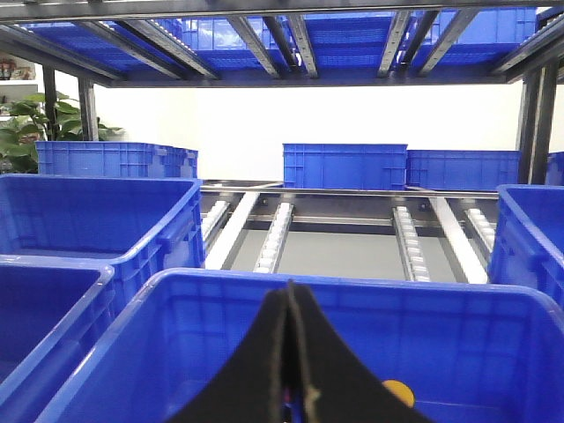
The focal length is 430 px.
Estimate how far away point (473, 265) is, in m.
0.787
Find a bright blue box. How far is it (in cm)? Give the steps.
Pixel: (347, 166)
Endpoints: (283, 165), (404, 167)
Size in the image = sqrt((404 - 283)**2 + (167 - 165)**2) = 121 px
Real size ~ 41.5 cm
Distance from the camera = focal length * real size / size in the image = 430 * 41.5 / 121 = 147.5 cm
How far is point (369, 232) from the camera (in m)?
1.126
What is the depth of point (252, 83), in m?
2.085
